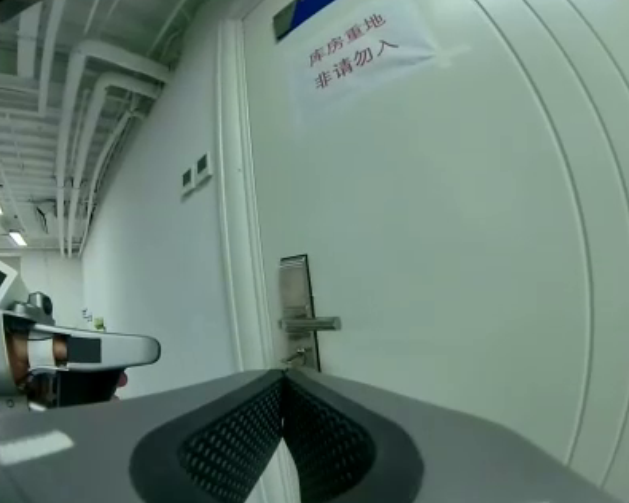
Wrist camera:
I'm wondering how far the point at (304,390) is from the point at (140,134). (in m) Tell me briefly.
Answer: Roughly 1.596m.
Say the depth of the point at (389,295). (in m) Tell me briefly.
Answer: Close to 0.366m.
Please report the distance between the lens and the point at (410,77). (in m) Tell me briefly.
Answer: It's about 0.332m away.
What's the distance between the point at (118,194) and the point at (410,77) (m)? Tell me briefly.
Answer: My estimate is 1.825m.
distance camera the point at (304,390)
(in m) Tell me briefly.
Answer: 0.087m from the camera.
